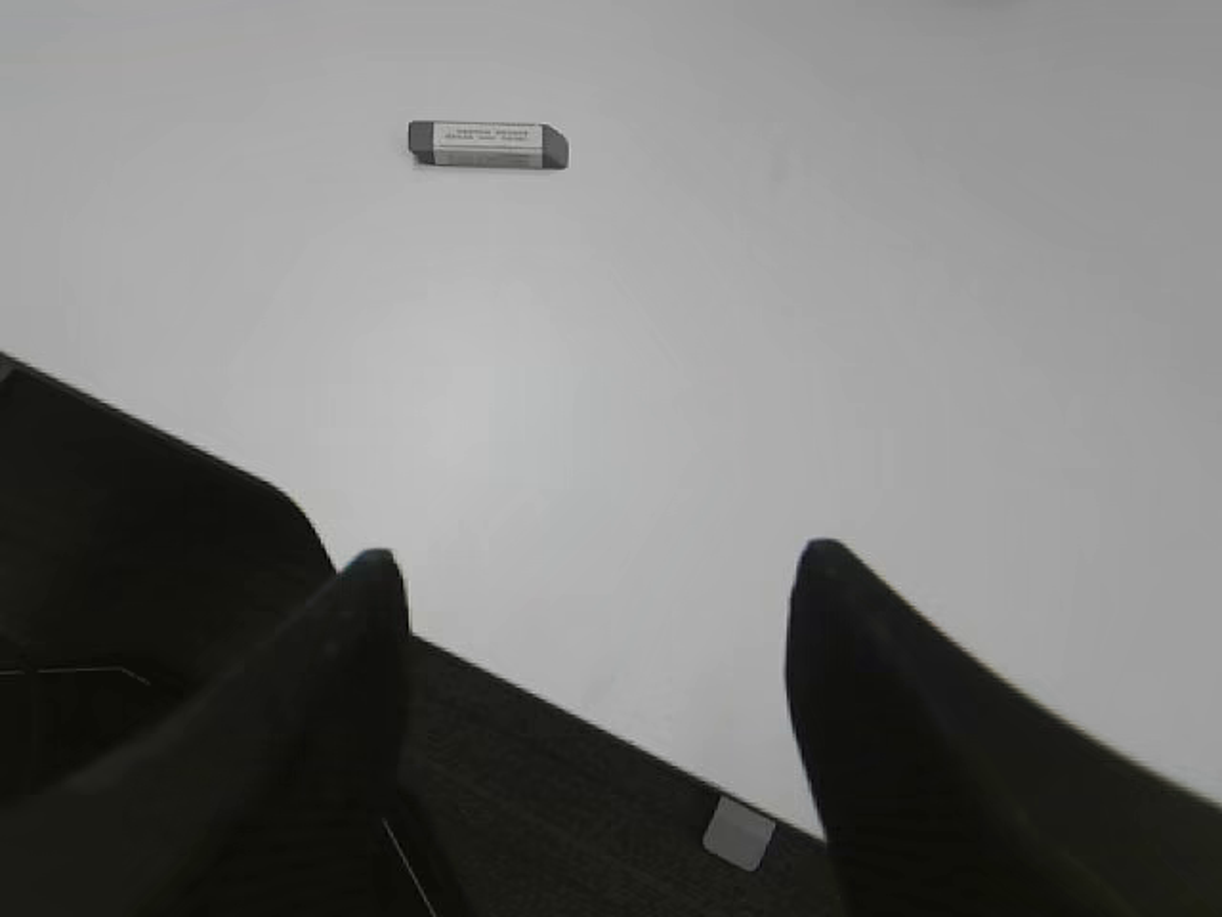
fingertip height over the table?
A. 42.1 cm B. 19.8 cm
B
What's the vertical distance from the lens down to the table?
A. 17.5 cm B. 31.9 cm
B
